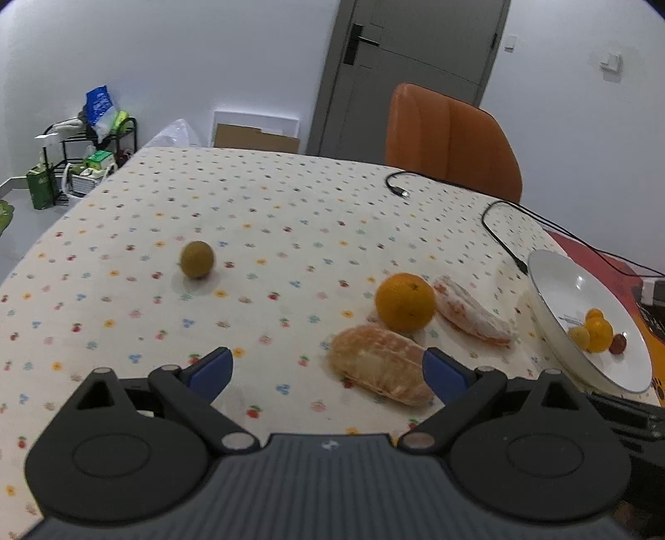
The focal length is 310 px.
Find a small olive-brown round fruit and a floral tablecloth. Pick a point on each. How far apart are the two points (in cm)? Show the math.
Small olive-brown round fruit: at (196, 259), depth ≈ 19.9 cm
Floral tablecloth: at (290, 232), depth ≈ 27.7 cm
Gap in the image plane ≈ 6.3 cm
Depth gap = 27.7 - 19.9 = 7.8 cm
Total distance = √(gap in the image plane² + depth gap²) = √(6.3² + 7.8²) = 10.0 cm
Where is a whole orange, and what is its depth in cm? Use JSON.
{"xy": [405, 302], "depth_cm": 19.5}
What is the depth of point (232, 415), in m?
0.14
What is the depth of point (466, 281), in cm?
27.4
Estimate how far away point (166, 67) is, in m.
1.16
